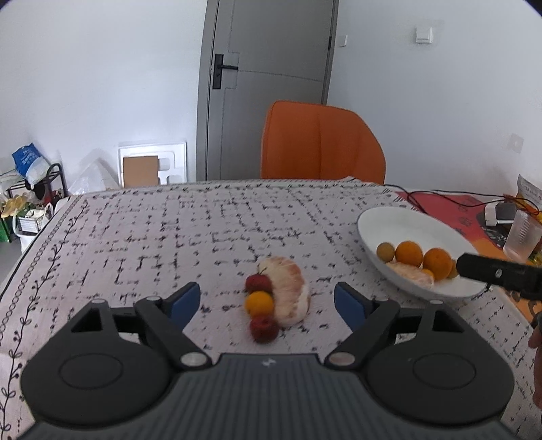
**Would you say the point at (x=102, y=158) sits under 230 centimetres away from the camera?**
Yes.

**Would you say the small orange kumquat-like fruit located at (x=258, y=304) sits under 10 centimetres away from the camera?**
No.

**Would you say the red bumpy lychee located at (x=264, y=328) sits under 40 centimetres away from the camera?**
Yes.

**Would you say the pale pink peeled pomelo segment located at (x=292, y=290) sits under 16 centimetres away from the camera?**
No.

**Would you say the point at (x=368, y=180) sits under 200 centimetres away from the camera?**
Yes.

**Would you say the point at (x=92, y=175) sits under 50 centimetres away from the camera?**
No.

